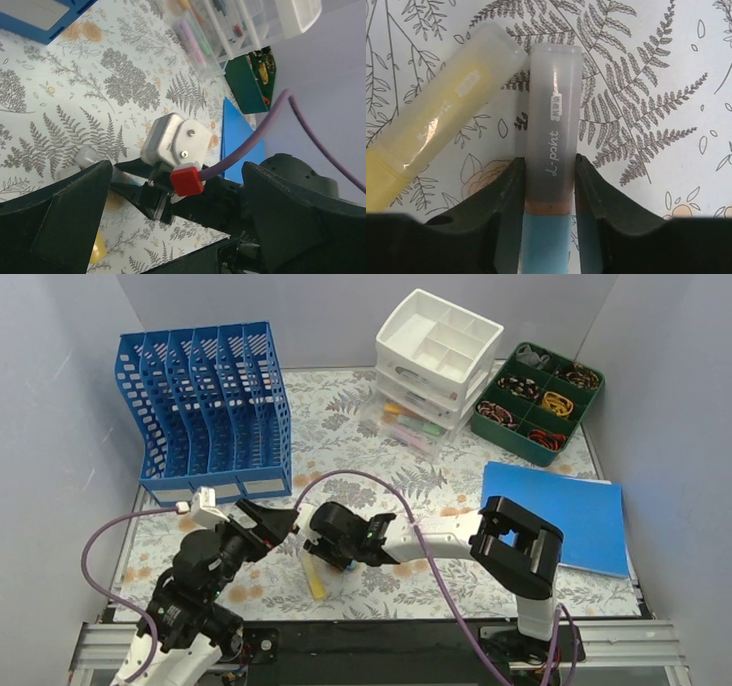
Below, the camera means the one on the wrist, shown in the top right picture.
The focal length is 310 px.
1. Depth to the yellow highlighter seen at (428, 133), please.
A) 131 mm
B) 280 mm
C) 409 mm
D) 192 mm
A
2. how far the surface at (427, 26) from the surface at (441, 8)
10 mm
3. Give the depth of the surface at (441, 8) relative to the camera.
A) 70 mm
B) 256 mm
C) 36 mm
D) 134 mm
D
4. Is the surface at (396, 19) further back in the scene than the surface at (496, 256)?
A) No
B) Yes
B
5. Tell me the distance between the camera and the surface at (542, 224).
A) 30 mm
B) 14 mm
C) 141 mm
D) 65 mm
C
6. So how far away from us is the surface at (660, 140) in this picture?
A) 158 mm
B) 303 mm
A
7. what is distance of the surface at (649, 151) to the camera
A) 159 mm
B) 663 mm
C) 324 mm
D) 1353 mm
A
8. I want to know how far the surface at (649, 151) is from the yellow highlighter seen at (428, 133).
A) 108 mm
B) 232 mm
A
